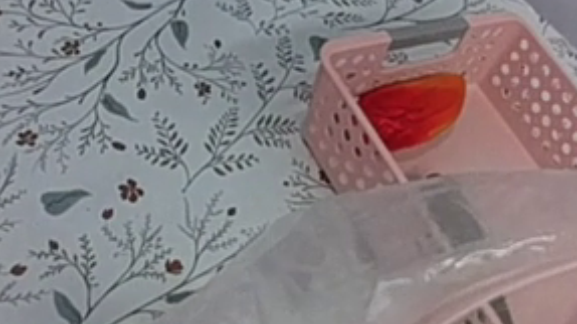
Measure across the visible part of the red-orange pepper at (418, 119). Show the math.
True span ≈ 4.9 cm
Edge pixels: (409, 81), (424, 143)
Apparent span = √((424 - 409)² + (143 - 81)²) = 64 px
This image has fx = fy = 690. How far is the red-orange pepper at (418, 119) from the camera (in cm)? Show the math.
Depth = focal length × true span / apparent span = 690 × 4.9 / 64 = 52.8 cm
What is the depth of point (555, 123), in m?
0.548
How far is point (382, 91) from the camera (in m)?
0.511
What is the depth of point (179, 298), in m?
0.401
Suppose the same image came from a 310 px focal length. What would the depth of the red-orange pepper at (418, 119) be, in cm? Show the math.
Depth = focal length × true span / apparent span = 310 × 4.9 / 64 = 23.7 cm
